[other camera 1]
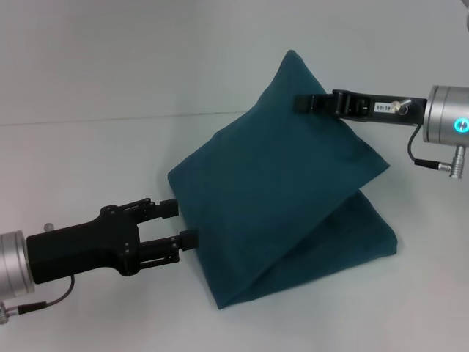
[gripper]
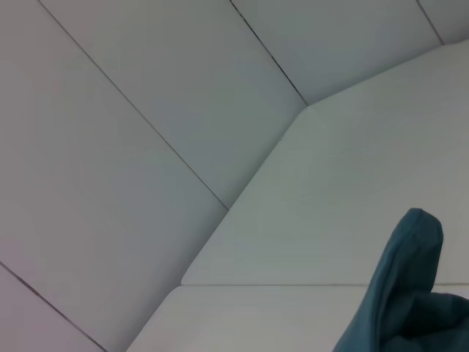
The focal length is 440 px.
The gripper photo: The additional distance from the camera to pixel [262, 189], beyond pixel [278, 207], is 13 cm.
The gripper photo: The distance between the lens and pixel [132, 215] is 89 cm.
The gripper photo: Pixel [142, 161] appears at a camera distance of 92 cm.
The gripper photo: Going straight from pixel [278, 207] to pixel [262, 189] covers 13 cm.
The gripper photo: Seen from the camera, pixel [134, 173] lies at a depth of 91 cm.
